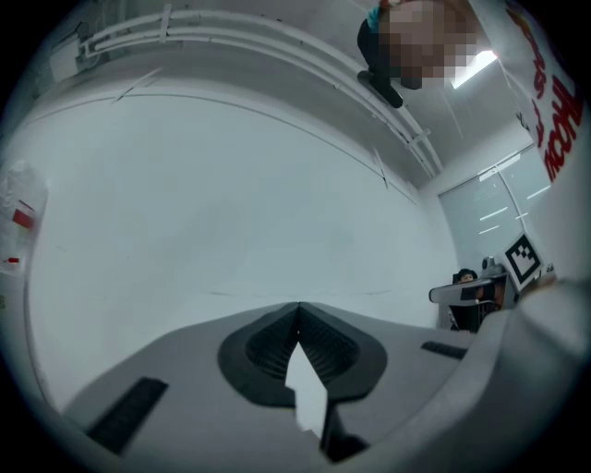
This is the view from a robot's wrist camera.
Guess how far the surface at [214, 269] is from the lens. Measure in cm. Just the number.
40.5

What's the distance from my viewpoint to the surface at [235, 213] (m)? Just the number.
0.485

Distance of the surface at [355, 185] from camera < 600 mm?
no

